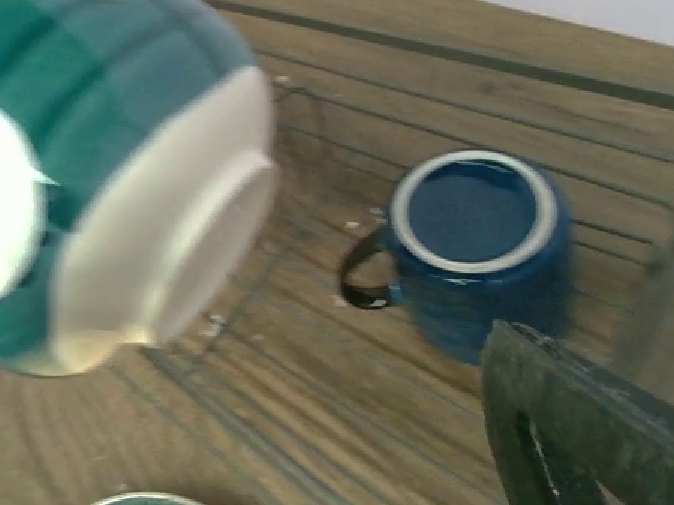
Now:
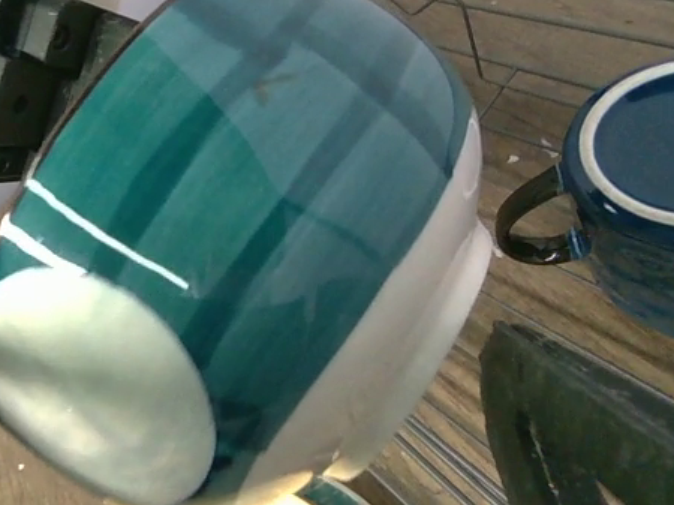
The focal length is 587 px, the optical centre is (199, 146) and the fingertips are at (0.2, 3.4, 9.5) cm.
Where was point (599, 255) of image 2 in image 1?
[410, 299]
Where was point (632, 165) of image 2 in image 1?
[432, 226]
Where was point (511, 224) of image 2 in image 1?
[348, 275]
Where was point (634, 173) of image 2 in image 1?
[433, 232]
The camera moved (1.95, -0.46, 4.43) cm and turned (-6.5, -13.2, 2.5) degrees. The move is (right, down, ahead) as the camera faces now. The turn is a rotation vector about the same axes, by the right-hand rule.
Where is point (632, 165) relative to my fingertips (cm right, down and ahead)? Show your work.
Match in image 1: (432, 226)
Lens distortion: too large to triangulate
Depth by eye: about 20.8 cm
Right of the camera: about 15.6 cm
Down from the camera: about 0.7 cm
Offset = (right, down, depth) - fingertips = (15.6, 0.7, 20.8) - (0.2, 3.4, 9.5) = (15.4, -2.7, 11.3) cm
Is that point where the fingertips would close? no
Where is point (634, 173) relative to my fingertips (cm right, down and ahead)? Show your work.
Match in image 1: (433, 232)
Lens distortion: too large to triangulate
Depth by eye: about 20.6 cm
Right of the camera: about 15.5 cm
Down from the camera: about 0.9 cm
Offset = (right, down, depth) - fingertips = (15.5, 0.9, 20.6) - (0.2, 3.4, 9.5) = (15.3, -2.5, 11.1) cm
Is that point where the fingertips would close? no
